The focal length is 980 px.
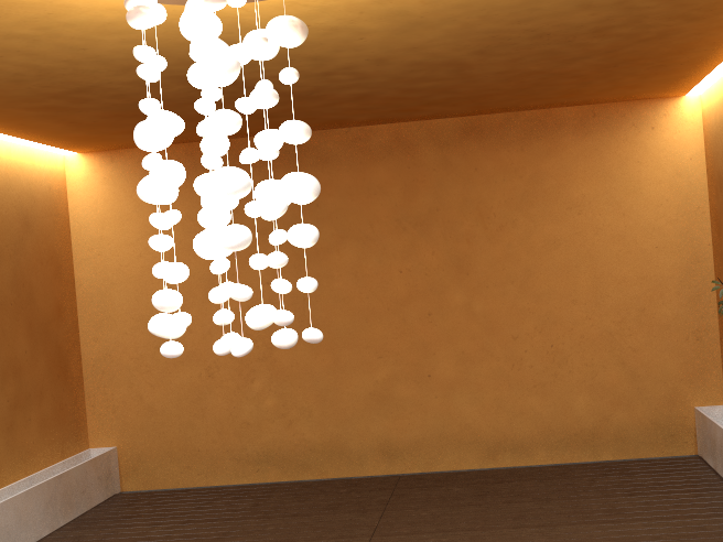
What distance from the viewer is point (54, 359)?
27.1 ft

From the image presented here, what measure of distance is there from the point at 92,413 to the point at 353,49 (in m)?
4.73

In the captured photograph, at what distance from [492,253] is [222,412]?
8.93ft

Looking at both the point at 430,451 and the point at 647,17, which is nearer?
the point at 647,17

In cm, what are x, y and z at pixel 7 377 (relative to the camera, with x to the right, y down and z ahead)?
(-264, 80, 748)

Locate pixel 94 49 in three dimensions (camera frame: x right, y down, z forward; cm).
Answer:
(-136, -113, 509)

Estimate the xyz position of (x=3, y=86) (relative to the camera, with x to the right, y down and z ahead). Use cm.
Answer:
(-207, -107, 583)

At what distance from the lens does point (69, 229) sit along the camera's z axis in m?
8.76

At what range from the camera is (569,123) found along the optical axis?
8145 millimetres

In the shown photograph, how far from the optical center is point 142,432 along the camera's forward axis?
28.6ft

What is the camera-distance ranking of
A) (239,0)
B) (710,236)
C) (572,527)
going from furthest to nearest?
(710,236), (572,527), (239,0)

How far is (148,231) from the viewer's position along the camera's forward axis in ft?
28.5

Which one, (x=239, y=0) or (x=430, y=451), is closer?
(x=239, y=0)

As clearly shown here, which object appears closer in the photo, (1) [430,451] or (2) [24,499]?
(2) [24,499]

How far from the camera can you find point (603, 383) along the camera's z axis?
8.12 meters

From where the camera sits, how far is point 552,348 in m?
8.18

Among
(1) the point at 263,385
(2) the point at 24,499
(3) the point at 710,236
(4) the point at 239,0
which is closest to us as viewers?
(4) the point at 239,0

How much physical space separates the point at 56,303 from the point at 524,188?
4.05 m

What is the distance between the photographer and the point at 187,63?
219 inches

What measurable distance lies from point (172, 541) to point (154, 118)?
3.93m

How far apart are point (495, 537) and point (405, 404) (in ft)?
7.69

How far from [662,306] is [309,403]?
3.12m

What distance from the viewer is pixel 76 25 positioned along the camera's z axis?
4.63 meters
